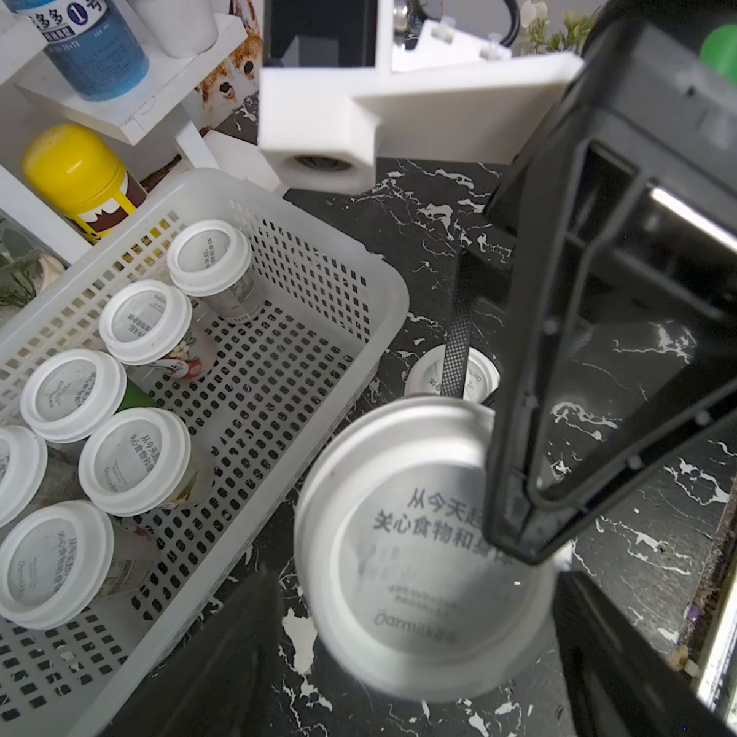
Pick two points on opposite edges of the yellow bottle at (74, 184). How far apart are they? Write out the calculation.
Actual size ≈ 6.6 cm
Edge pixels: (54, 205), (109, 149)
Apparent size = √((109 − 54)² + (205 − 149)²) = 78 px
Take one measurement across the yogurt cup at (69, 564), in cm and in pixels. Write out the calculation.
Actual size ≈ 6.6 cm
Edge pixels: (42, 509), (88, 603)
Apparent size = √((88 − 42)² + (603 − 509)²) = 105 px
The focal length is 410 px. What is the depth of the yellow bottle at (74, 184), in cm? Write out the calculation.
Depth = focal length × actual size ÷ apparent size = 410 × 6.6 ÷ 78 = 34.7 cm
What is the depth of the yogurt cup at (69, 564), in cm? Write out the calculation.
Depth = focal length × actual size ÷ apparent size = 410 × 6.6 ÷ 105 = 25.8 cm
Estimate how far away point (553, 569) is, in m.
0.100
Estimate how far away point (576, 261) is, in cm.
8.6
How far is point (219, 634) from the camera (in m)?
0.073
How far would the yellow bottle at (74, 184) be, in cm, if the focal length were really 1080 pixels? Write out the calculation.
Depth = focal length × actual size ÷ apparent size = 1080 × 6.6 ÷ 78 = 91.4 cm
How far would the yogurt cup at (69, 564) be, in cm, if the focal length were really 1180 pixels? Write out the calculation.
Depth = focal length × actual size ÷ apparent size = 1180 × 6.6 ÷ 105 = 74.2 cm
